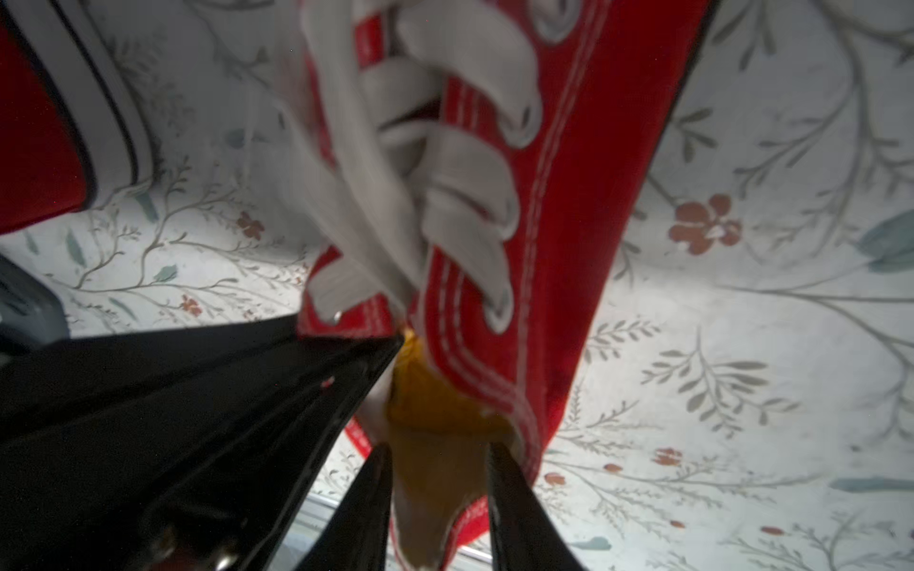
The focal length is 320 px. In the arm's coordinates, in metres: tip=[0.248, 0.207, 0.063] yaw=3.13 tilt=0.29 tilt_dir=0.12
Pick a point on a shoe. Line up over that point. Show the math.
Shoe: pixel (74, 139)
Spot straight below the gripper: (481, 337)
Error right in the picture ≈ -0.154 m
Error up in the picture ≈ 0.076 m
Picture right, in the arm's axes = (cos(yaw), sin(yaw)) = (cos(3.13), sin(3.13)) = (-1.000, 0.012)
Picture up, in the arm's axes = (-sin(yaw), cos(yaw)) = (-0.012, -1.000)
Move = error right × picture right + error up × picture up = -0.154 × (-1.000, 0.012) + 0.076 × (-0.012, -1.000) = (0.153, -0.078) m
Target = tip + move = (0.248, 0.207) + (0.153, -0.078) = (0.401, 0.129) m
Distance to move = √(0.153² + (-0.078)²) = 0.172 m
Lined up before the move (within 0.02 m)? 0.172 ≥ 0.02, so no
